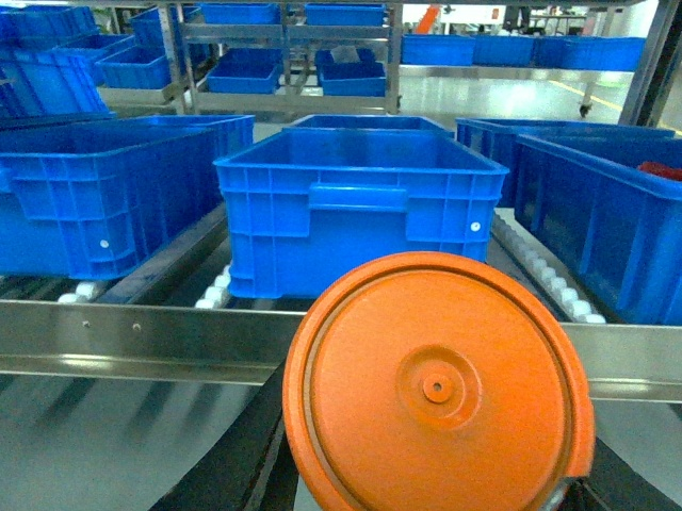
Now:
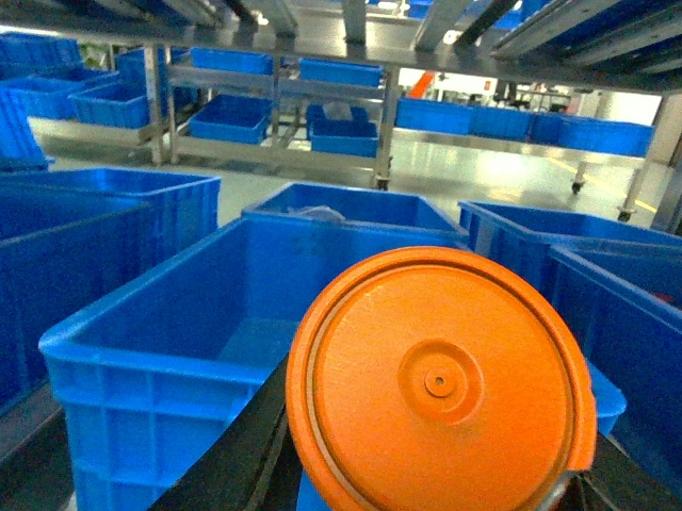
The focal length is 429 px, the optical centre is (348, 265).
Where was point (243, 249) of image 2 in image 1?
[287, 155]
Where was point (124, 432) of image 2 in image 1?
[256, 208]
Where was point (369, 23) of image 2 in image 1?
out of view
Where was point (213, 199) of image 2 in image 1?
[249, 135]
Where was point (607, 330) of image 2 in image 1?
[552, 183]
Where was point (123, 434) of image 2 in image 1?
[256, 209]
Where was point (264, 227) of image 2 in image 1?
[300, 137]
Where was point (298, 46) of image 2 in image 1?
out of view
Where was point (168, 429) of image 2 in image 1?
[279, 204]
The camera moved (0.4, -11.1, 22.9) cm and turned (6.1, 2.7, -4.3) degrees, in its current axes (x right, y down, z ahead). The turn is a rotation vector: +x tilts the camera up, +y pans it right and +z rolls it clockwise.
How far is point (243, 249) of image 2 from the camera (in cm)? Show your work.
Same point in image 1: (287, 155)
Lens distortion: small
With the camera's turn undone = (287, 155) rotated by (-6.1, -2.7, 4.3) degrees = (274, 197)
Disparity in y = 197 - 249 = -52 px
Pixels from centre = 197 - 265 = -68 px
Depth = (focal length * move down - pixels from centre * move ahead) / disparity = (429 * (-11.1) - (-68) * 22.9) / (-52) = (-4761.9 - (-1557.2)) / (-52) = -3204.7 / (-52) = 61.6 cm
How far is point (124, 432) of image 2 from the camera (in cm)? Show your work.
Same point in image 1: (256, 208)
Lens distortion: small
With the camera's turn undone = (256, 208) rotated by (-6.1, -2.7, 4.3) degrees = (238, 246)
Disparity in y = 246 - 432 = -186 px
Pixels from centre = 246 - 265 = -19 px
Depth = (focal length * move down - pixels from centre * move ahead) / disparity = (429 * (-11.1) - (-19) * 22.9) / (-186) = (-4761.9 - (-435.1)) / (-186) = -4326.8 / (-186) = 23.3 cm
